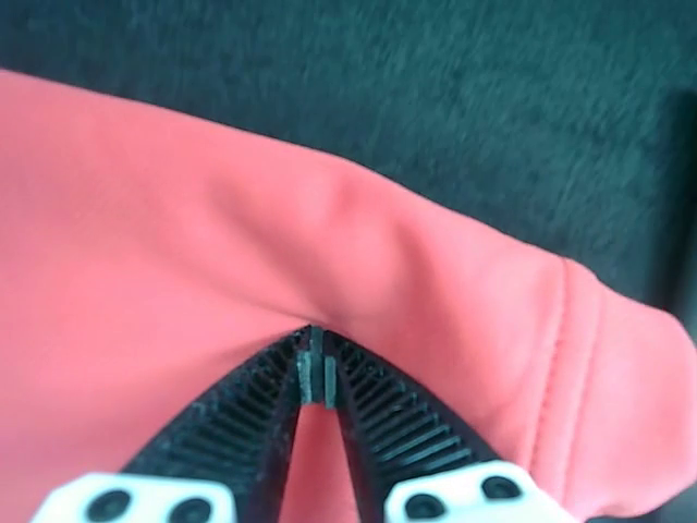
> Tell me whether the point at (415, 393) is closer to the camera than the point at (565, 203).
yes
> Compute the depth of the point at (48, 173) in camera coordinates. Measure in inches.
about 4.4 in
> For this image, determine the depth of the red shirt at (164, 241). Measure in inches.
about 4.6 in
> Calculate the distance from the point at (75, 263) to the red shirt at (164, 241). Measure in inches.
about 0.8 in
> Is the point at (419, 444) located more distant from the camera compared to the point at (75, 263)?
no
